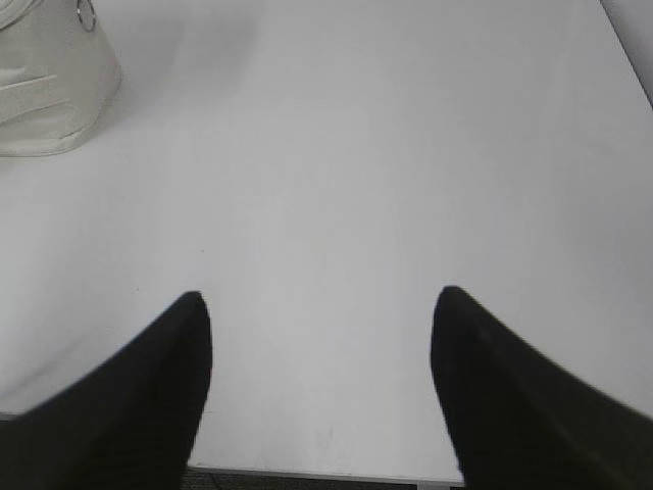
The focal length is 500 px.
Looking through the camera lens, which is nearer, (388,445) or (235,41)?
(388,445)

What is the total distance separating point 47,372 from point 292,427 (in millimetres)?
173

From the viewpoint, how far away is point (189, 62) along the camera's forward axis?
1.758 feet

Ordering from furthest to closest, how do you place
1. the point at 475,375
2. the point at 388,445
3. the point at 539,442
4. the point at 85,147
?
the point at 85,147, the point at 388,445, the point at 475,375, the point at 539,442

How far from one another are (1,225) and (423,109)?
38.5 centimetres

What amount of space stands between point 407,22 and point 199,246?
35.2 cm

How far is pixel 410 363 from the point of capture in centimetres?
33.9

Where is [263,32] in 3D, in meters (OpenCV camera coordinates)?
(-0.073, -0.217, 0.562)

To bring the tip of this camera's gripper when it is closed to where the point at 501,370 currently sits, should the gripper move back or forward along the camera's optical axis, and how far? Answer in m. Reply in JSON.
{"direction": "back", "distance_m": 0.038}

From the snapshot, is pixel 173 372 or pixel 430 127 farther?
pixel 430 127

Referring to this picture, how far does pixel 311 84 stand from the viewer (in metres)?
0.51

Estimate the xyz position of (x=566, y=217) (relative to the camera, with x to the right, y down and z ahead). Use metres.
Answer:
(0.191, -0.007, 0.404)

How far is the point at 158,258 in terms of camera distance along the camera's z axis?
39.4cm

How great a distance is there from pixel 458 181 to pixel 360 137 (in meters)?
0.10

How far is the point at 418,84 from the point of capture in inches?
19.82

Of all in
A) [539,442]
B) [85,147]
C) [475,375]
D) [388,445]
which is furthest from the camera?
[85,147]

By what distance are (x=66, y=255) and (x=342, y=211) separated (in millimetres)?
222

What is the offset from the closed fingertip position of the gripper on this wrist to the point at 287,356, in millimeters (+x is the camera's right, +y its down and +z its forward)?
(-27, 64, 223)

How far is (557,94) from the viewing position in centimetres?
48.8

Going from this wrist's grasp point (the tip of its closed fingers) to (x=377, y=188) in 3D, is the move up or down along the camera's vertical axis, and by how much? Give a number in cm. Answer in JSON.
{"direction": "up", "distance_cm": 5.8}

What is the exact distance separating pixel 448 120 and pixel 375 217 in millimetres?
134

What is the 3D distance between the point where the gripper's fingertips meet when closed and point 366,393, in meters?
0.22

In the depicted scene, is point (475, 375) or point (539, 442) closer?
point (539, 442)

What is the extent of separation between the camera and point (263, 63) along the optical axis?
53.0 centimetres

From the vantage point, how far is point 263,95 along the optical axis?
50.1cm

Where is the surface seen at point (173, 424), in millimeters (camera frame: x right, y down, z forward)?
(-29, 37, 94)

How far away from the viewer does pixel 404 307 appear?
0.36m
